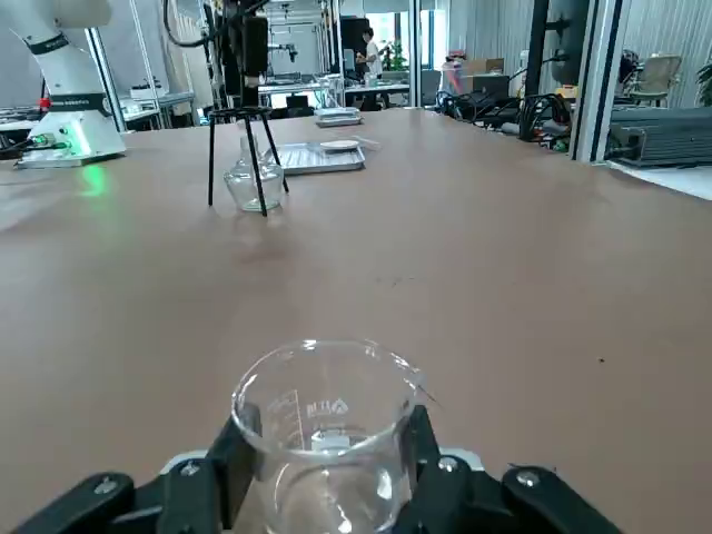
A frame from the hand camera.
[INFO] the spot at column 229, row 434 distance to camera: 125 millimeters
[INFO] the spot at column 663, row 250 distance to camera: 388 millimeters
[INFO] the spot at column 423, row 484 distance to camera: 97 millimeters
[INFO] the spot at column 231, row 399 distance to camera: 241 millimeters
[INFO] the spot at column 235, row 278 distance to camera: 385 millimeters
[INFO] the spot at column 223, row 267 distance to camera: 407 millimeters
